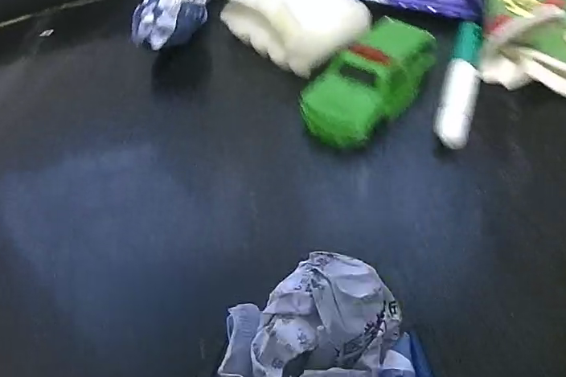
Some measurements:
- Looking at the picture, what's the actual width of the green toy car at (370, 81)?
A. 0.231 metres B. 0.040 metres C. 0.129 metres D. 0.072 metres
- B.
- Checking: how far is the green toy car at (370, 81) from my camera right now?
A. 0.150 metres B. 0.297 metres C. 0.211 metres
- C.
